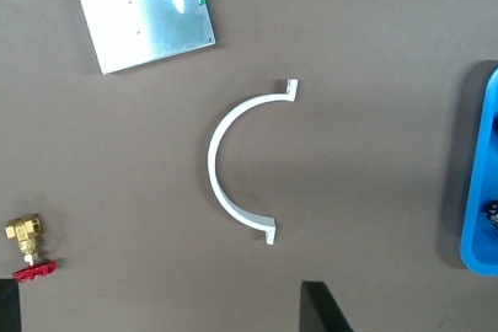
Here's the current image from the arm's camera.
In this wrist-cam shot, is the silver metal plate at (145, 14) on the left or the right side of the fingers? Reply in plain English.
Relative to the end effector, the silver metal plate falls on the left.
From the tips of the fingers, how far forward along the approach axis is the silver metal plate in centimeters? Reply in plain English.
Ignoring sideways offset, the silver metal plate is ahead of the fingertips along the gripper's pointing direction by 37.1 centimetres.
wrist camera: gripper needs up or down to point at the silver metal plate? Reply in plain English.
To point right at the silver metal plate, the image-frame shift for the gripper is up.
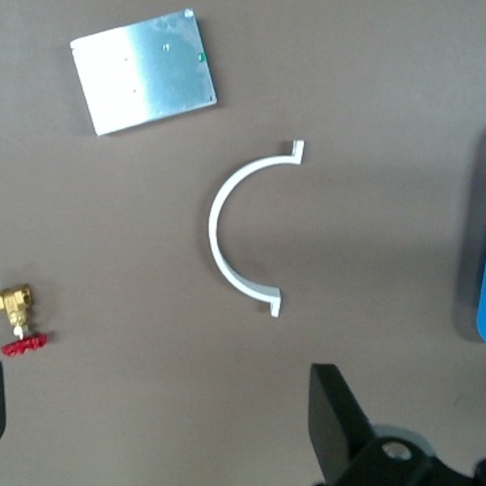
In this wrist-cam shot, is the silver metal plate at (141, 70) on the left or the right side of the fingers? Reply in plain English.
Relative to the end effector, the silver metal plate falls on the left.
From the tips of the fingers, how far forward along the approach axis is the silver metal plate in centimeters? Reply in plain English.
Ignoring sideways offset, the silver metal plate is ahead of the fingertips along the gripper's pointing direction by 38.6 centimetres.
wrist camera: gripper needs up or down to point at the silver metal plate? Reply in plain English.
To point right at the silver metal plate, the image-frame shift for the gripper is up.
